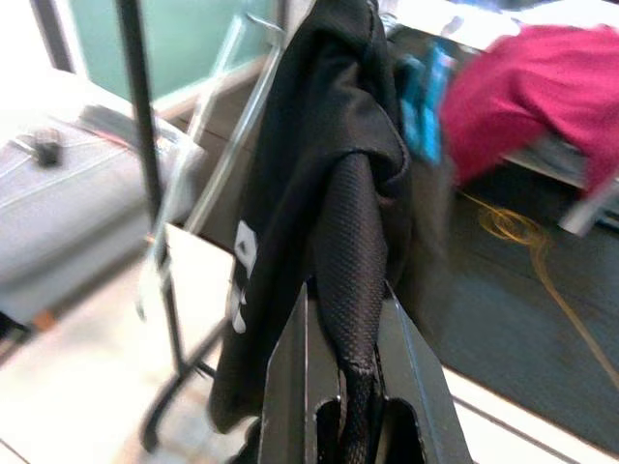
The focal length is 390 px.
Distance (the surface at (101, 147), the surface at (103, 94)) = 222 millimeters.
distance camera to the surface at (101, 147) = 814 millimeters.
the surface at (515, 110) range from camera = 1132 millimeters.
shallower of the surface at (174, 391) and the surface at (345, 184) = The surface at (345, 184).
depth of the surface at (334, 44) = 128 millimeters.
